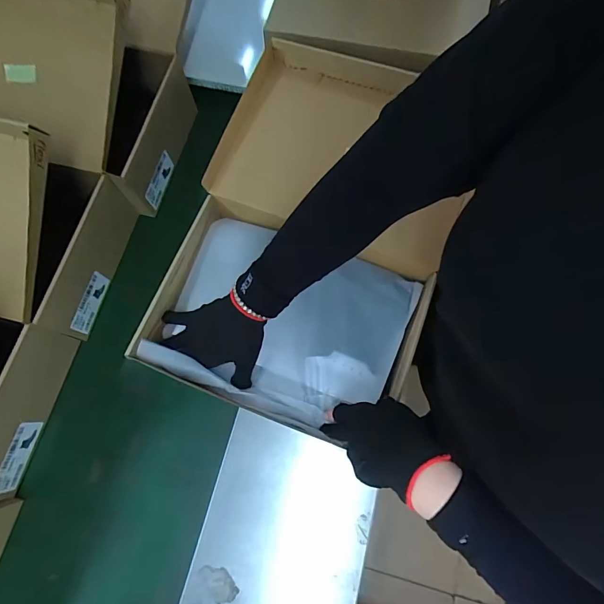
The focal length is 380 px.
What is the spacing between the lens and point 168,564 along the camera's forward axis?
0.565m

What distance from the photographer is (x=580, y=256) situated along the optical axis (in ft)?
0.917

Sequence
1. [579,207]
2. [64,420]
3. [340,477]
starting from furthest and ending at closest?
[64,420] > [340,477] > [579,207]

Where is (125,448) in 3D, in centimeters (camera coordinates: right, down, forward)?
(-28.9, 23.8, 61.7)

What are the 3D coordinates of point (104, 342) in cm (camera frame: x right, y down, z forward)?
(-34.3, 6.9, 65.5)

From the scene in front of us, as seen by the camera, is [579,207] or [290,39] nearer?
[579,207]

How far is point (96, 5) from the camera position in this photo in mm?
599

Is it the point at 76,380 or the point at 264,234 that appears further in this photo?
the point at 76,380

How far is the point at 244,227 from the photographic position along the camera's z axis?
1.860ft

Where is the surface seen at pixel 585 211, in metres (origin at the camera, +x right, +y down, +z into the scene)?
(0.199, -0.064, 0.265)

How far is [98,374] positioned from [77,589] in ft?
1.019

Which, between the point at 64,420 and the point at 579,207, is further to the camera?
the point at 64,420

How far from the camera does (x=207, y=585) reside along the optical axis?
51.6 centimetres

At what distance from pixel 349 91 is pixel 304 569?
691mm

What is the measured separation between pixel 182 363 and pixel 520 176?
0.411 m

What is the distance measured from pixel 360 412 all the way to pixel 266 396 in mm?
128

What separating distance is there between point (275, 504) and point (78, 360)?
41.2 cm

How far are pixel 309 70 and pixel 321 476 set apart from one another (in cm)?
60.9

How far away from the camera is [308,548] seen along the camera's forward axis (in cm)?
53.1

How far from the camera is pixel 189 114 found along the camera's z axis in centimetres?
79.3

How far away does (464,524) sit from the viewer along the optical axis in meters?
0.303

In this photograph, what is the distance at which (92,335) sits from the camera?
2.142 ft

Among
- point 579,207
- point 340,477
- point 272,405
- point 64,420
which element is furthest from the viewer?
point 64,420
